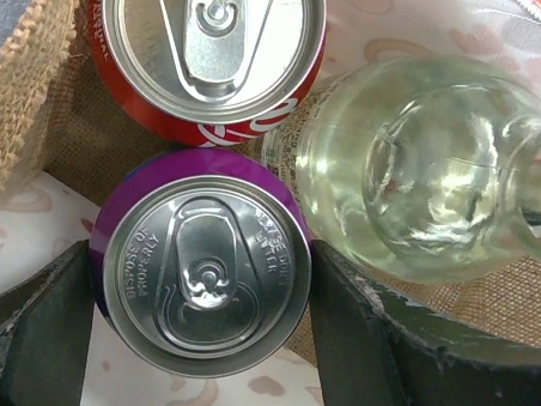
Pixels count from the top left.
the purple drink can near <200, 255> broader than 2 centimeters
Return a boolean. true
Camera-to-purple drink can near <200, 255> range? 11.7 centimeters
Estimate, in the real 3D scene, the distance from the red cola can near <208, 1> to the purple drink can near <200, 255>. 6.0 centimeters
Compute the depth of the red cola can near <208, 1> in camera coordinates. 10.6 centimeters
